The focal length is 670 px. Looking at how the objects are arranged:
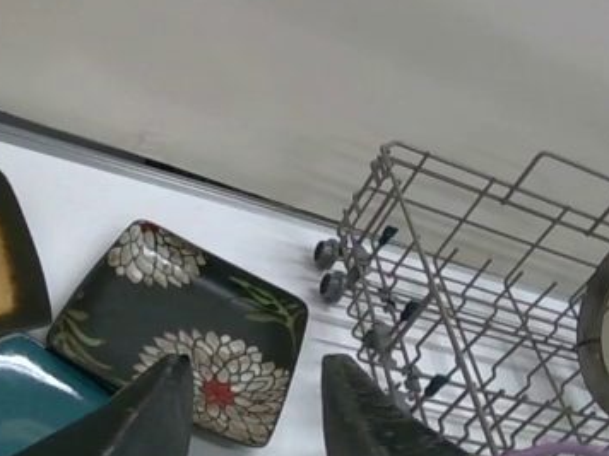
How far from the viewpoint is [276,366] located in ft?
1.901

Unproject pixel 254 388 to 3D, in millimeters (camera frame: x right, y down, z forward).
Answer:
(-43, 136, 554)

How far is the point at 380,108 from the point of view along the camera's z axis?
0.775 meters

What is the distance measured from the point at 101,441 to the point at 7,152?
2.092 ft

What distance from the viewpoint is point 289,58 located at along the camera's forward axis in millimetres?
720

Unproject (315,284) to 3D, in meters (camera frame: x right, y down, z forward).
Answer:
(0.012, 0.062, 0.722)

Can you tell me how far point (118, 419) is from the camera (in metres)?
0.098

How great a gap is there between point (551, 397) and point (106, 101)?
588 mm

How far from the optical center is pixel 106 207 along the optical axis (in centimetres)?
66.4

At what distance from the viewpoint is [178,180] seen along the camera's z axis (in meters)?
0.756

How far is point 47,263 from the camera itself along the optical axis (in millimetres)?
573

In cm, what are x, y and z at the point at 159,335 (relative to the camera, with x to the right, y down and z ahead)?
(-12.2, 9.1, 55.4)

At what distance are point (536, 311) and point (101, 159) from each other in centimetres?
58.4

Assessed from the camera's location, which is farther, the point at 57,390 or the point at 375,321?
the point at 375,321

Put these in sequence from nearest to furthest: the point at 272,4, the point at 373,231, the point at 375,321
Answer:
the point at 375,321, the point at 272,4, the point at 373,231

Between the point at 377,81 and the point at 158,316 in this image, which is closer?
the point at 158,316

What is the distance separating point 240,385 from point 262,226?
0.245m

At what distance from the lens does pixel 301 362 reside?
619 millimetres

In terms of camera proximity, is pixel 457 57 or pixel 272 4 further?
pixel 457 57

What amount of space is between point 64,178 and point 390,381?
380 millimetres

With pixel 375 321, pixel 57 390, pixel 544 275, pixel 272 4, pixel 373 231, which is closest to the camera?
pixel 57 390

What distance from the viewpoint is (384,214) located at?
83.5 centimetres

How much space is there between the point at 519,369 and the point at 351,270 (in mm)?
240
